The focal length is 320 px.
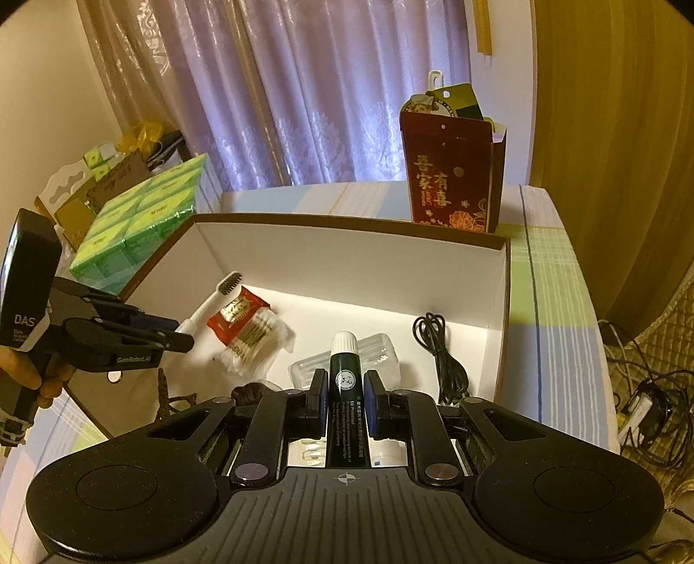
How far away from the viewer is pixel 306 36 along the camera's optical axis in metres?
0.959

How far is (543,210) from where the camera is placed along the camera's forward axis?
409 mm

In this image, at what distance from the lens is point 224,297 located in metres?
0.405

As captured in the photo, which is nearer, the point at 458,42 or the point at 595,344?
the point at 595,344

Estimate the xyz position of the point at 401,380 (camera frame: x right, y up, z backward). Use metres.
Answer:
(0.051, -0.072, -0.287)

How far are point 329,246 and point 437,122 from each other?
0.170 meters

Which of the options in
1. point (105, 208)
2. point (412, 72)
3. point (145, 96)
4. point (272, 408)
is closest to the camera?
point (272, 408)

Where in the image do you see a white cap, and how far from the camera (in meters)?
(345,342), 0.144 meters

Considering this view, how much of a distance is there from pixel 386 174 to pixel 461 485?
58.91 inches

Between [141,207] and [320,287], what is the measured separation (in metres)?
0.366

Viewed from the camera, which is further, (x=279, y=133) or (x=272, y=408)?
(x=279, y=133)

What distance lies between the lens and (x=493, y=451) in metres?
0.061

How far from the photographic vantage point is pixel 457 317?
30.7cm

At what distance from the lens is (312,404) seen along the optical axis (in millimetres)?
94

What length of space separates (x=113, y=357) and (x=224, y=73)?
137.7 cm

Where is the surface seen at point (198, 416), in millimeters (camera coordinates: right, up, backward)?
(-40, -31, -77)

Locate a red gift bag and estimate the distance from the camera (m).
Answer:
(451, 174), 0.321 m

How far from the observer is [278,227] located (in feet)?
1.006

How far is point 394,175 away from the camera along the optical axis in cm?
139.5
